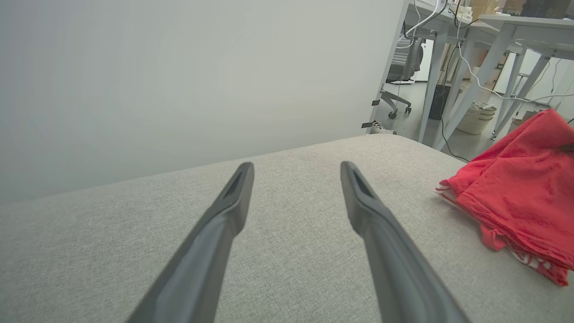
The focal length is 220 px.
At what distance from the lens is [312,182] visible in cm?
34.9

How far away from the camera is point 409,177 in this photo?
393 mm

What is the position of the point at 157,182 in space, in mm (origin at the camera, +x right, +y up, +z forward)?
(-195, -44, 329)

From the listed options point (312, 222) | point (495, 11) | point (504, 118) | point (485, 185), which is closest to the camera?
point (312, 222)

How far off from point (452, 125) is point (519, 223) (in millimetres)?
996

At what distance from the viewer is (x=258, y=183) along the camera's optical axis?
0.34 m

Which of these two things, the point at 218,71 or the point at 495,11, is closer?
the point at 218,71

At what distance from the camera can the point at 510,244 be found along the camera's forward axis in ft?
0.88

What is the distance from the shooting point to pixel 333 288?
201mm

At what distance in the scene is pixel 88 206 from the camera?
267mm

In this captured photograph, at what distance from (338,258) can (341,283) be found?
27mm

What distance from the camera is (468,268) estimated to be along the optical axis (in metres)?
0.24

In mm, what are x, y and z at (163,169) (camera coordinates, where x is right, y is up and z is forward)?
(-317, -42, 562)

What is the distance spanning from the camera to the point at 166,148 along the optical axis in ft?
1.79

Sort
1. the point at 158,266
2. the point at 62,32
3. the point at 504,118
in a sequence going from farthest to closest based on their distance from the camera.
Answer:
1. the point at 504,118
2. the point at 62,32
3. the point at 158,266

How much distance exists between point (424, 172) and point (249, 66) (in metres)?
0.46

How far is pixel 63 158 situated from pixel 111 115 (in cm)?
14.1

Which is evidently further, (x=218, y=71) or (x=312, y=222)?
(x=218, y=71)

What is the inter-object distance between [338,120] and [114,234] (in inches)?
28.23

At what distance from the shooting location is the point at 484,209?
11.31 inches

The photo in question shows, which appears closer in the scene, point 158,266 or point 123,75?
point 158,266

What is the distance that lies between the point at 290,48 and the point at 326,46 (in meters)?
0.12

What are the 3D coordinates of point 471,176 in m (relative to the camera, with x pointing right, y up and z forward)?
(0.285, -0.035, 0.328)
